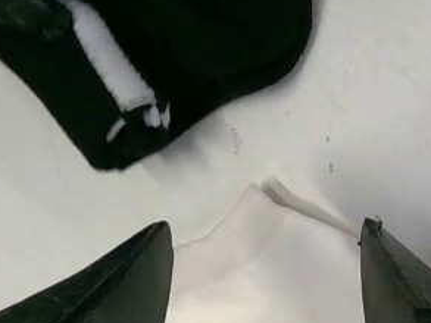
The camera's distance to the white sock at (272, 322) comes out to 22 cm.
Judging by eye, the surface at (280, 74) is 19 cm from the camera.
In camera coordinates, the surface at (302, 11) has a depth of 18 cm.
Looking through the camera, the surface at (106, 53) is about 18 cm away.
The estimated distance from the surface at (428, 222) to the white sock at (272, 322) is 7 cm.
